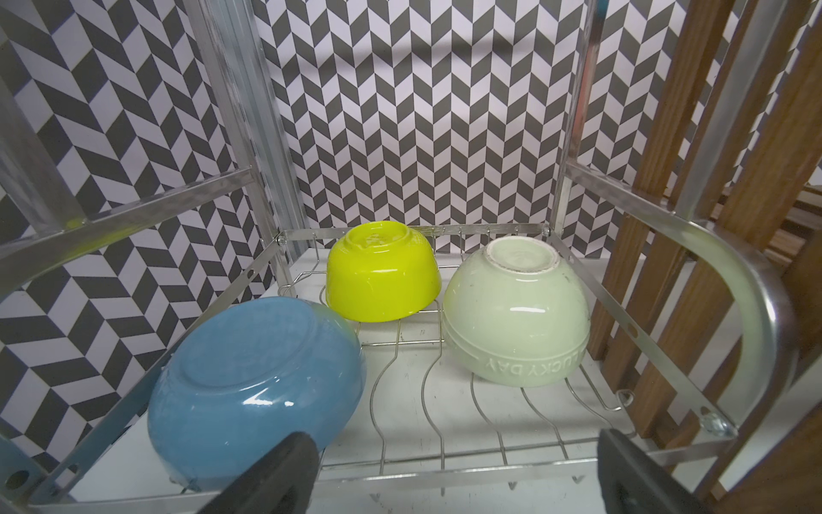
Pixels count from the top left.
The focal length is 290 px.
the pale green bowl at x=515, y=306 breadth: 10.3 centimetres
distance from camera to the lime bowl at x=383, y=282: 25.5 centimetres
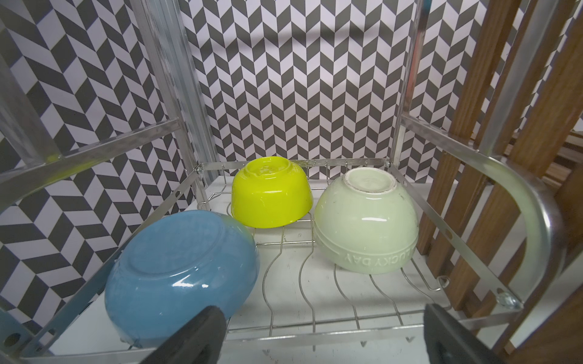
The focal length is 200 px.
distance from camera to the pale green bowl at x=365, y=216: 19.1 centimetres
